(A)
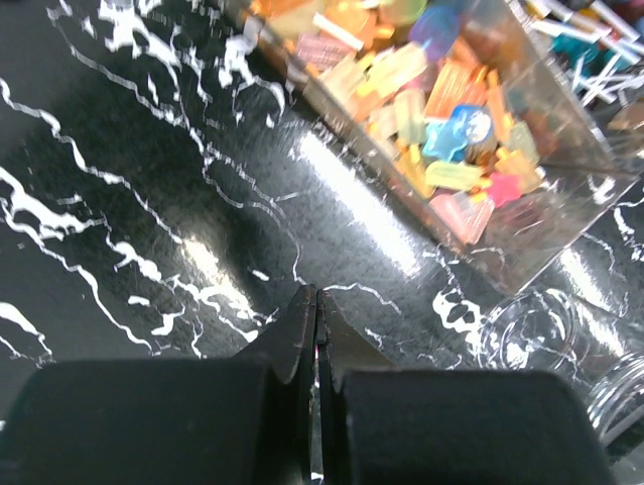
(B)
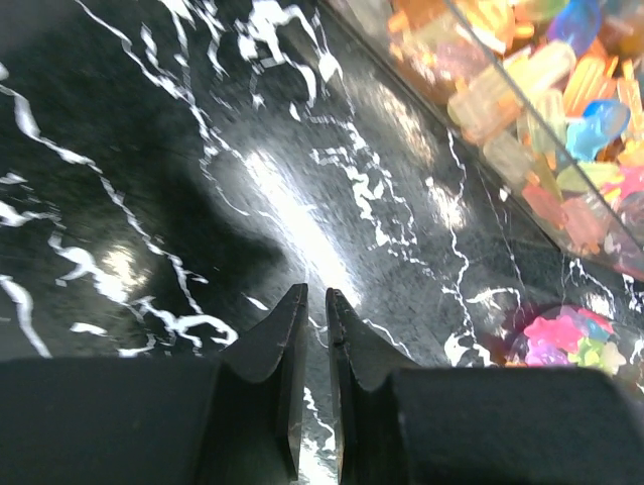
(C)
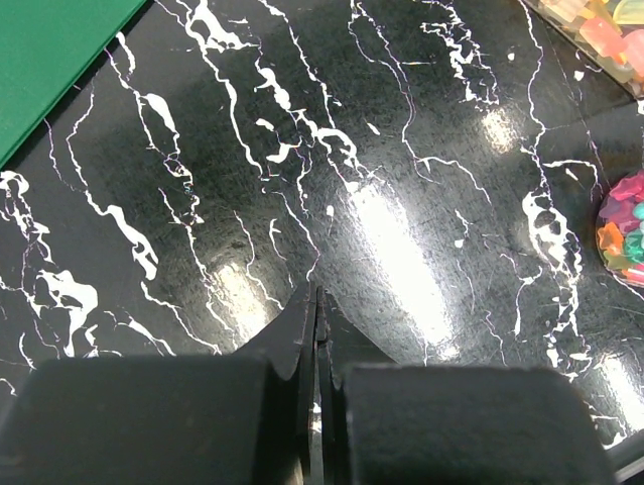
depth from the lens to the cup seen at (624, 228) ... 25.1 cm
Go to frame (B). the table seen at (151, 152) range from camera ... 15.2 cm
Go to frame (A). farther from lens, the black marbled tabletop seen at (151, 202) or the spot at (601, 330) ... The spot at (601, 330)
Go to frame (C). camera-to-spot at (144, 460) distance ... 2.8 cm
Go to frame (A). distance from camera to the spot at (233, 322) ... 23.4 cm
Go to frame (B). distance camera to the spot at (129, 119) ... 14.7 cm
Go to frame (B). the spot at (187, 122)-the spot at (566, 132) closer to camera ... The spot at (187, 122)
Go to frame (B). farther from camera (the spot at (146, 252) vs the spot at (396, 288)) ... The spot at (396, 288)
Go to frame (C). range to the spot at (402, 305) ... 26.7 cm
